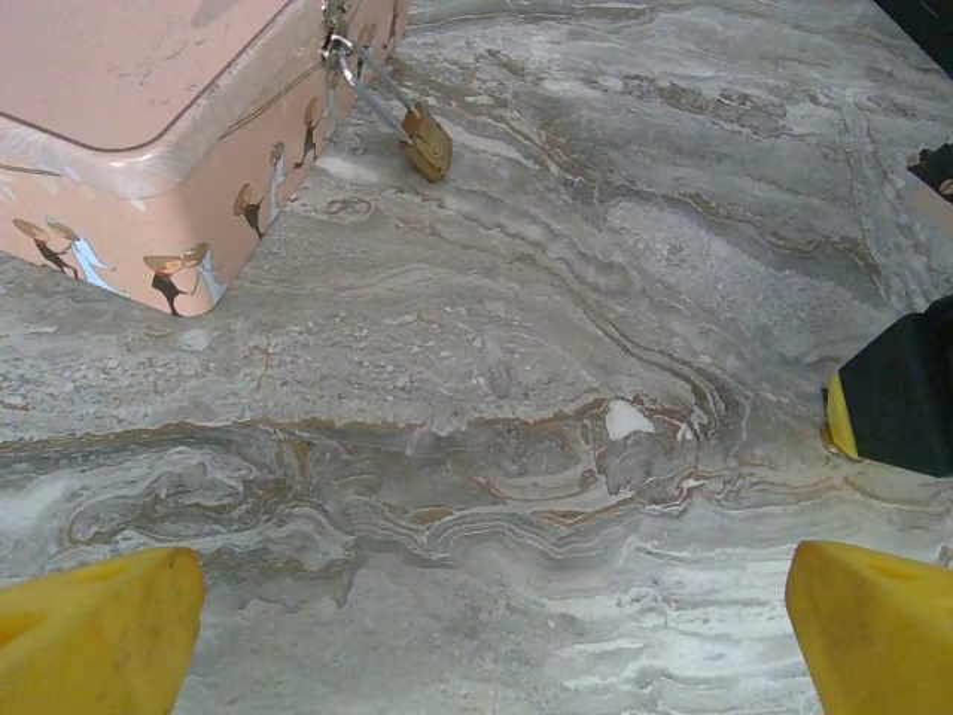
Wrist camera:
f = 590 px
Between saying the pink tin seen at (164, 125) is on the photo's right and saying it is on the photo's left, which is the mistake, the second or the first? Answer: the first
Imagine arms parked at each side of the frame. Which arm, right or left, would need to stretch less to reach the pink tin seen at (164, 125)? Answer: left
